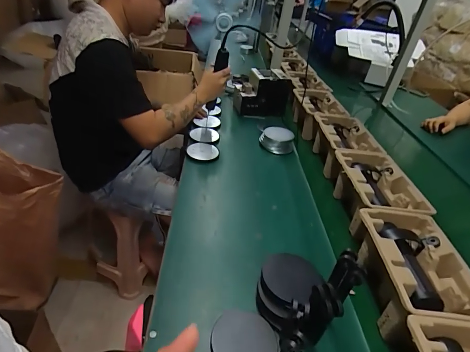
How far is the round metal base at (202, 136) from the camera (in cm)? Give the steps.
Opposite edges: (189, 133), (219, 136)
True size ≈ 10.3 cm
Size in pixels = √((219 - 189)² + (136 - 133)²) = 30 px
Focal length ≈ 300 px
Distance from the camera = focal length × true size / size in pixels = 300 × 10.3 / 30 = 103.0 cm
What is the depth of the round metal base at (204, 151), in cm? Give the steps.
Opposite edges: (186, 149), (219, 154)
True size ≈ 10.1 cm
Size in pixels = √((219 - 186)² + (154 - 149)²) = 33 px
Distance from the camera = focal length × true size / size in pixels = 300 × 10.1 / 33 = 91.8 cm
